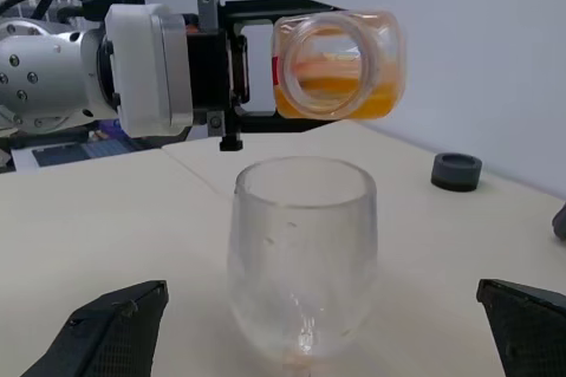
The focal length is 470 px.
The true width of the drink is 5.3 centimetres.
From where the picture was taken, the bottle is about 18.6 centimetres away.
